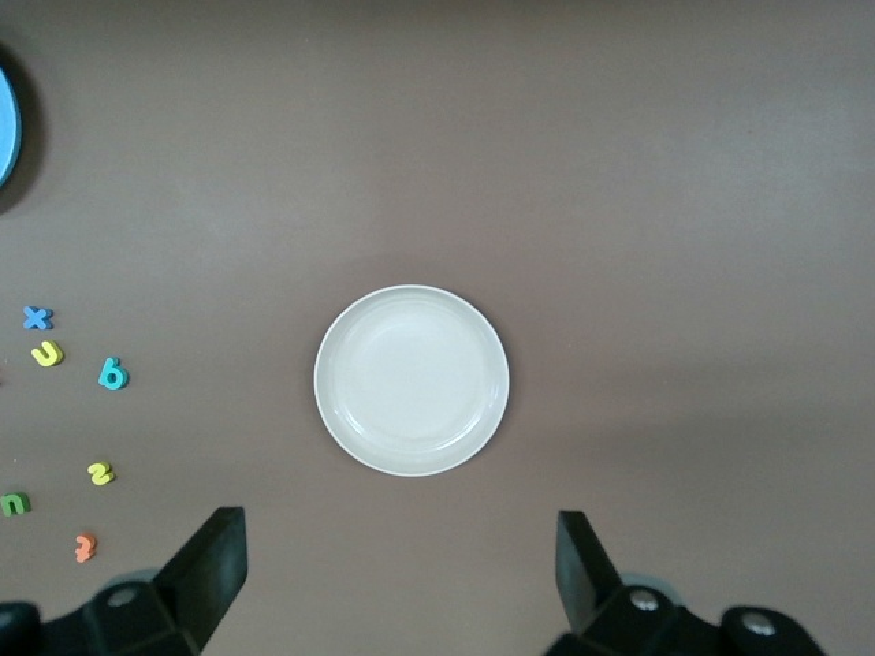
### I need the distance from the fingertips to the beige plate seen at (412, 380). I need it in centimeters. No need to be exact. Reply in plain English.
The distance separating the beige plate from the fingertips is 39 centimeters.

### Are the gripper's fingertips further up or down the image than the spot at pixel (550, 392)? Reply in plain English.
In the image, the gripper's fingertips appear further down.

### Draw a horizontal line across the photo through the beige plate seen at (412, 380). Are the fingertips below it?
Yes.

